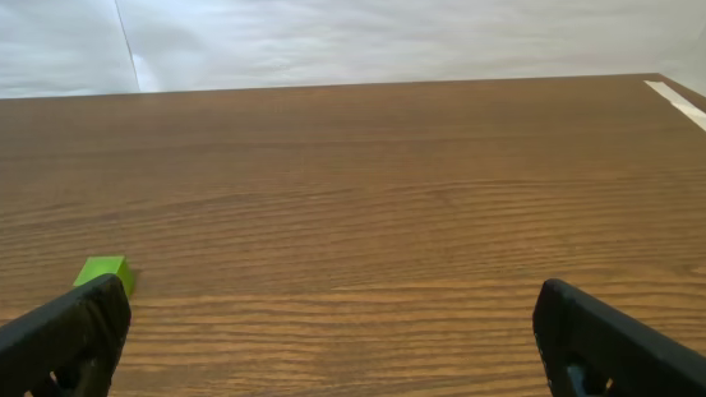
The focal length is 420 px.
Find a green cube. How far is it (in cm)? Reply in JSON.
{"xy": [102, 264], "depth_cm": 30.5}
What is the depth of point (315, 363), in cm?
26.4
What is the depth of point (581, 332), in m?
0.08
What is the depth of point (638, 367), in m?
0.07
